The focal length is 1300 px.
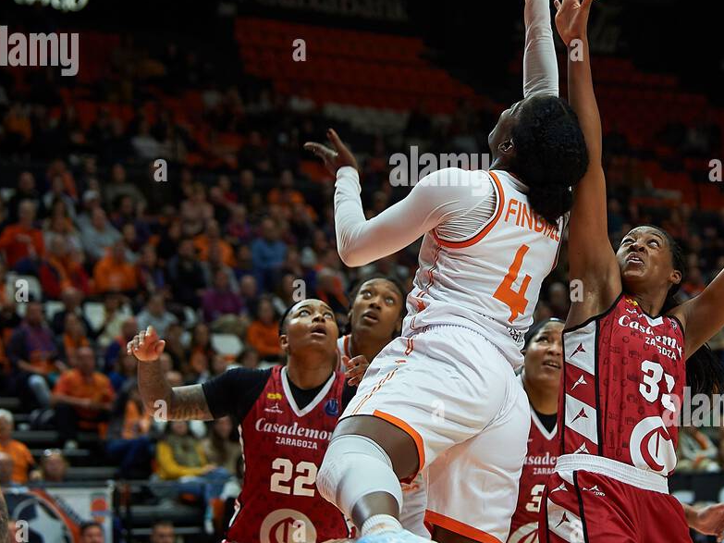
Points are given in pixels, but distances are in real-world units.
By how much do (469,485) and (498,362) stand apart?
0.39 m

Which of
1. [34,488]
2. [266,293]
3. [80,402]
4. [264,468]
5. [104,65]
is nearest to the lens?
[264,468]

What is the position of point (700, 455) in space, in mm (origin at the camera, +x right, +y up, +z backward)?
(3155, -1719, -12092)

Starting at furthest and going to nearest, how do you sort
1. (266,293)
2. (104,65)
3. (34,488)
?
(104,65), (266,293), (34,488)

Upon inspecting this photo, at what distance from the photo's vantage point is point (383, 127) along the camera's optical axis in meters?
18.5

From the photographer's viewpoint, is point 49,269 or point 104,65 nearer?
point 49,269

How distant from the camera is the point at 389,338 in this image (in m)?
5.56

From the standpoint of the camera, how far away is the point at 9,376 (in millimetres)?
11627

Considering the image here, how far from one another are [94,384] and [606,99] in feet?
35.6

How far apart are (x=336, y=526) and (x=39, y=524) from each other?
171 inches

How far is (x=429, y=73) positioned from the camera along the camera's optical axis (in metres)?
19.7

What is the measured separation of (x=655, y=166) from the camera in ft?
62.3

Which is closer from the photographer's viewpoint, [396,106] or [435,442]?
[435,442]

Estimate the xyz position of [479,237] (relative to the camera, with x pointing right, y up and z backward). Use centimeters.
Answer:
(37, 11, -414)

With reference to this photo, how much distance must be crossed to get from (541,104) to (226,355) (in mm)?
8544

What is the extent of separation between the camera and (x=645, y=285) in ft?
14.8

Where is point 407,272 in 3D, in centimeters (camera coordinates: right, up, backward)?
(50, -1, -1446)

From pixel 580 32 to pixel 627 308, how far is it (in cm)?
98

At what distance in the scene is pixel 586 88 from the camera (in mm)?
4377

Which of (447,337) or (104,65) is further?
(104,65)

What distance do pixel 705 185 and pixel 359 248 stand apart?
51.8 feet

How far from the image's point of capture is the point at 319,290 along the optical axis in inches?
516

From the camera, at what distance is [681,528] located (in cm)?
417
